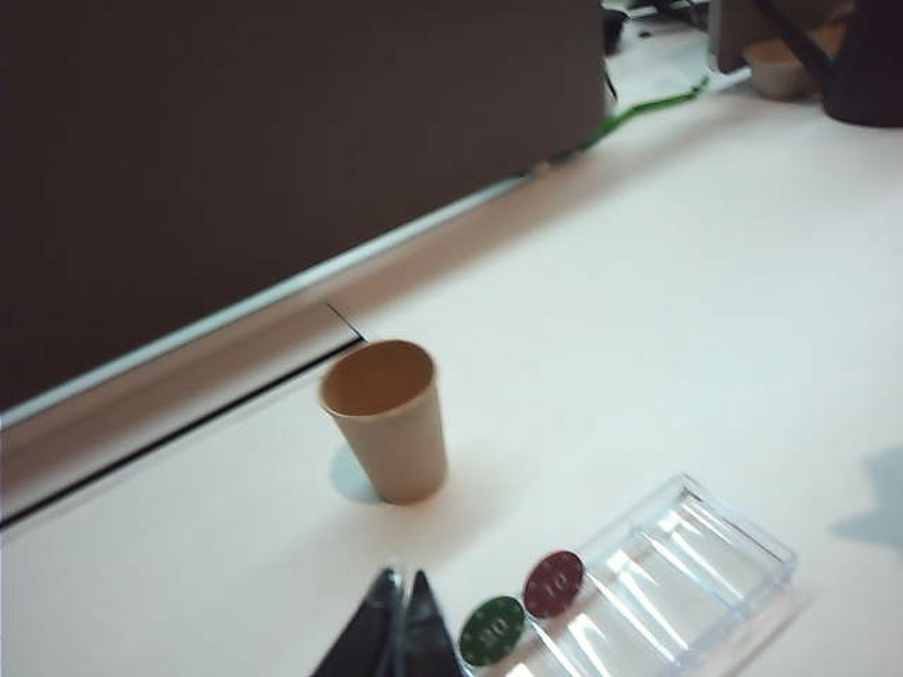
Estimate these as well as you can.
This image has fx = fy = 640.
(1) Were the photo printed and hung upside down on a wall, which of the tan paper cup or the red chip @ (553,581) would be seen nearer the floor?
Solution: the tan paper cup
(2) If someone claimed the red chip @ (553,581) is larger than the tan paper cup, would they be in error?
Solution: yes
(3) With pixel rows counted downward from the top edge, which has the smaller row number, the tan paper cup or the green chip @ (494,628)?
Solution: the tan paper cup
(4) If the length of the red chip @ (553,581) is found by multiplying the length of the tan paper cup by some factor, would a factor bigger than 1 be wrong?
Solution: yes
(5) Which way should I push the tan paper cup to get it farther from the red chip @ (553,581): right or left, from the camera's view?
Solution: left
